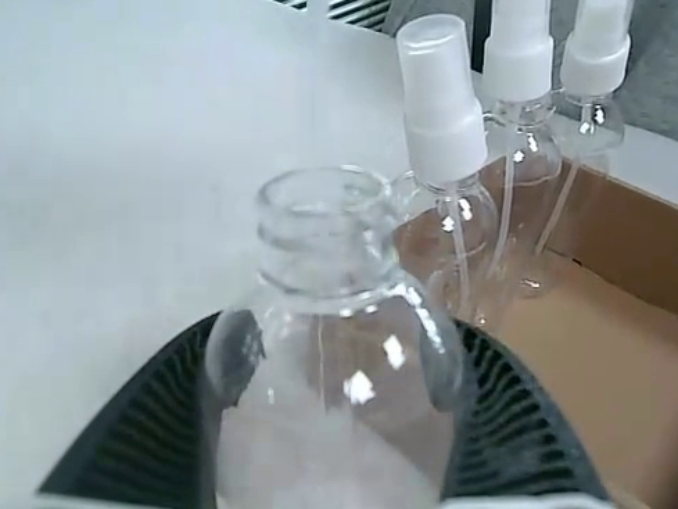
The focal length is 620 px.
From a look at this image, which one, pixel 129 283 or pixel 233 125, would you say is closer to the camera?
pixel 129 283

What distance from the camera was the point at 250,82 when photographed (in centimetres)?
48.4

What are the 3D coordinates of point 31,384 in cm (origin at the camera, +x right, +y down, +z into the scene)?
(-12.4, 5.3, 25.8)

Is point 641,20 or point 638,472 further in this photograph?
point 641,20

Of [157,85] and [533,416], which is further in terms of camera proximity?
[157,85]

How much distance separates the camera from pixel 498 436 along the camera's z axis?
0.10m

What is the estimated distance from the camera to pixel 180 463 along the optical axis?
92 millimetres

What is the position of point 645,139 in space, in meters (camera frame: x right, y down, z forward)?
(0.233, -0.088, 0.472)

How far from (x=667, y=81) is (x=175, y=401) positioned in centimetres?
43.2

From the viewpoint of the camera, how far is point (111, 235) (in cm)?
32.8

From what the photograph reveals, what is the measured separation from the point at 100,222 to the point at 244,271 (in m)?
0.08

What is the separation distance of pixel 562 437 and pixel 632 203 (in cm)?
22.8

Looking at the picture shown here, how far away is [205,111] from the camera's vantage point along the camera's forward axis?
440mm

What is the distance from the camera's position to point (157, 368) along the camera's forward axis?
10.6 cm

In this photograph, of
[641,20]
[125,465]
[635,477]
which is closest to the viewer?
[125,465]

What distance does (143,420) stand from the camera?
0.313 feet

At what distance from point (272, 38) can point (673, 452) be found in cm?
44.8

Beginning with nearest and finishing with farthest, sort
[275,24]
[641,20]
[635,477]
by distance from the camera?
[635,477], [641,20], [275,24]

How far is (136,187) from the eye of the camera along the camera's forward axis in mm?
362

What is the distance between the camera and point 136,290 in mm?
303

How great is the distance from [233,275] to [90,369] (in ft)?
0.27

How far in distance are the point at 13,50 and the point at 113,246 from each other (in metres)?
0.25

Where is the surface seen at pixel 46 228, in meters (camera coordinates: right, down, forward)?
(-0.151, -0.014, 0.327)
